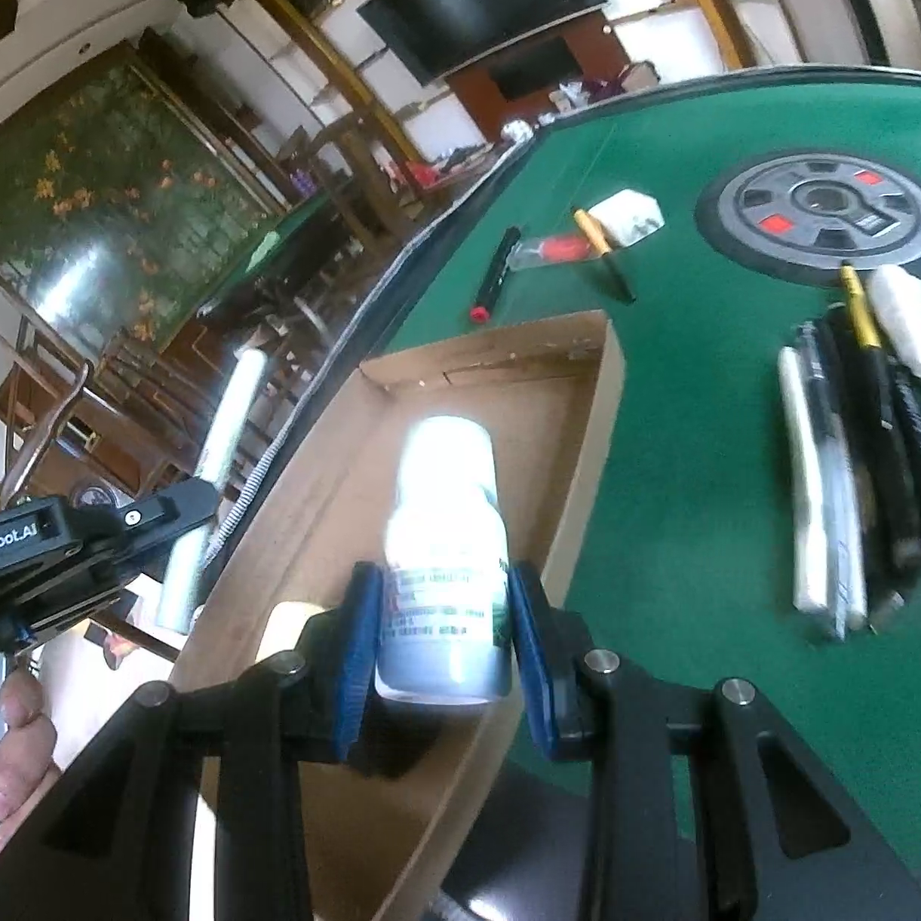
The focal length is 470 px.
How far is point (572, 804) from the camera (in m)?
0.124
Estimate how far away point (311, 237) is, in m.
1.668
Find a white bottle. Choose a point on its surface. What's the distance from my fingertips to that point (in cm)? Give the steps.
Where the fingertips would meet: at (448, 580), depth ≈ 12.9 cm
White bottle: at (446, 633), depth ≈ 9.7 cm
Ahead = object depth - fingertip depth = 9.7 - 12.9 = -3.2 cm
Right of the fingertips ≈ -0.1 cm
Down from the fingertips ≈ 0.3 cm
Straight-line distance = √(ahead² + right² + down²) = √((-3.2)² + (-0.1)² + 0.3²) = 3.2 cm
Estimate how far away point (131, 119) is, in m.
2.025
